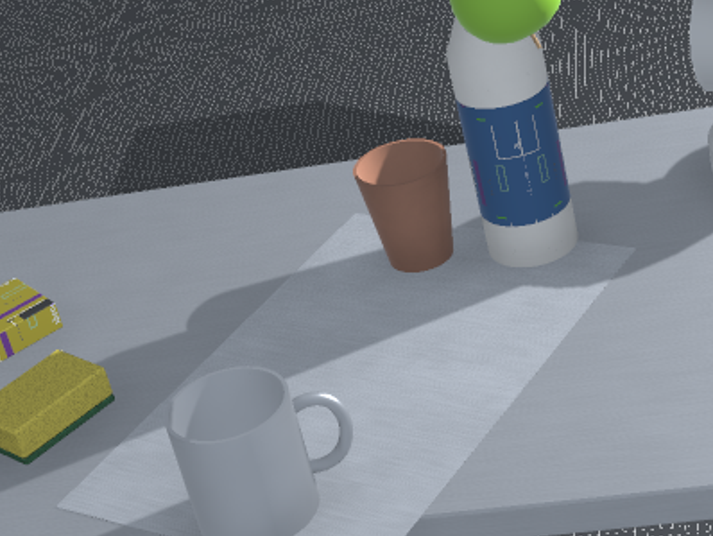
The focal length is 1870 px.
Q: Work out how far the bottle at pixel (509, 133) is from the sponge at pixel (42, 406).
a. 25 centimeters b. 14 centimeters c. 43 centimeters d. 8 centimeters
A: c
Q: how far away is the box at pixel (0, 323) from the spot at (522, 221)
a. 46 centimeters b. 88 centimeters
A: a
Q: Estimate the real-world distance between the spot at (42, 422) and the cup at pixel (411, 205).
a. 53 centimeters b. 35 centimeters
A: b
Q: How far apart, point to point, are the spot at (506, 259) and the spot at (228, 391)?
a. 32 centimeters b. 172 centimeters c. 98 centimeters d. 56 centimeters
A: a
Q: Depth of the sponge at pixel (42, 406) from the viewer?
a. 220 centimeters b. 147 centimeters
A: b
Q: Report the depth value at the spot at (656, 298).
a. 147 centimeters b. 229 centimeters c. 357 centimeters d. 95 centimeters
A: a
